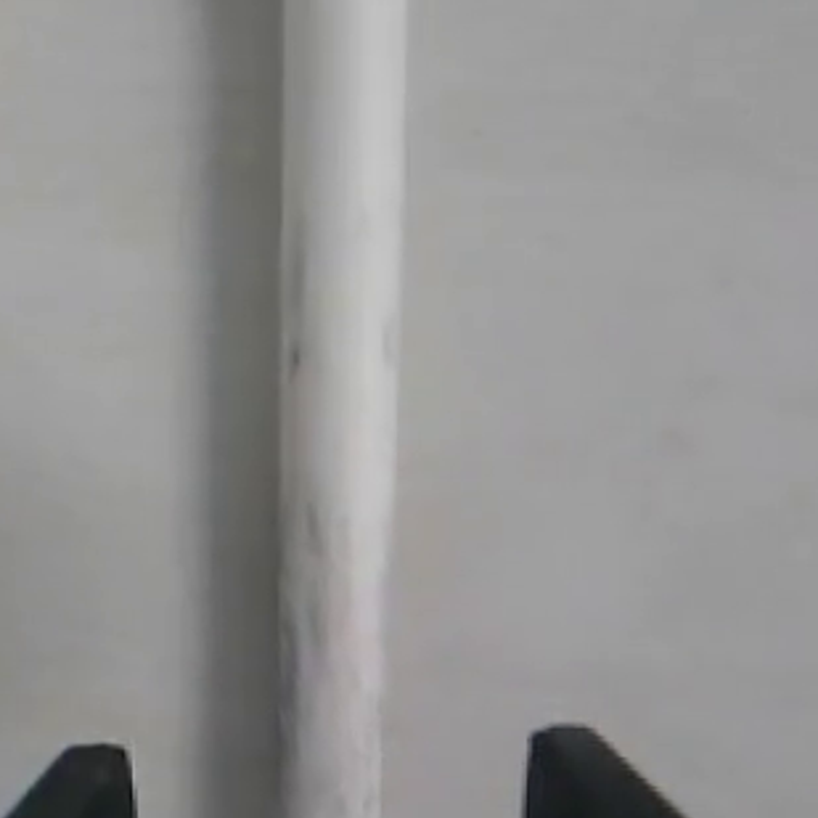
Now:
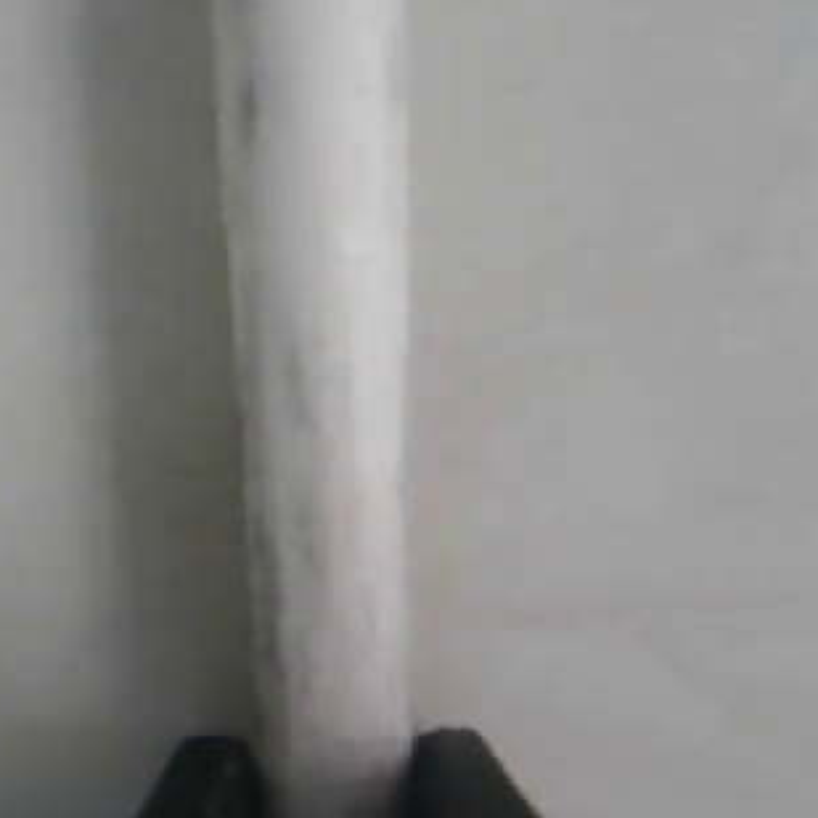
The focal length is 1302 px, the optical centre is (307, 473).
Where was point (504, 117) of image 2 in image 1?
[517, 349]
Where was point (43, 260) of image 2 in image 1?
[205, 426]
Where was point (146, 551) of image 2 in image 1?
[259, 626]
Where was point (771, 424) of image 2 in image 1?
[693, 560]
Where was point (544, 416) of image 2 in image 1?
[537, 547]
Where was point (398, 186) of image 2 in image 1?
[445, 391]
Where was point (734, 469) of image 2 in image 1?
[667, 590]
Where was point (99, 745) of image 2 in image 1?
[215, 760]
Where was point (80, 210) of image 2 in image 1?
[233, 395]
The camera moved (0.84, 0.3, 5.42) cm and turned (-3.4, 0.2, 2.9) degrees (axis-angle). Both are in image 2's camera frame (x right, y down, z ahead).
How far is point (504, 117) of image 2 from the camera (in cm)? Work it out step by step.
In image 1: (517, 349)
Lens distortion: small
Corrected for the turn = (517, 349) rotated by (3.4, -0.2, -2.9) degrees = (505, 260)
Shift in y = 260 − 117 = 143 px
Pixels from centre = 260 − 473 = -213 px
Depth = (focal length × move down − pixels from centre × move ahead) ÷ shift = (1302 × 0.3 − (-213) × 5.42) ÷ 143 = (390.6 − (-1154.46)) ÷ 143 = 1545.06 ÷ 143 = 10.8 cm
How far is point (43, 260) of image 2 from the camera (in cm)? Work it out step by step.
In image 1: (205, 426)
Lens distortion: small
Corrected for the turn = (205, 426) rotated by (3.4, -0.2, -2.9) degrees = (196, 354)
Shift in x = 196 − 43 = 153 px
Pixels from centre = 196 − 307 = -111 px
Depth = (focal length × move right − pixels from centre × move ahead) ÷ shift = (1302 × 0.84 − (-111) × 5.42) ÷ 153 = (1093.68 − (-601.62)) ÷ 153 = 1695.3 ÷ 153 = 11.1 cm
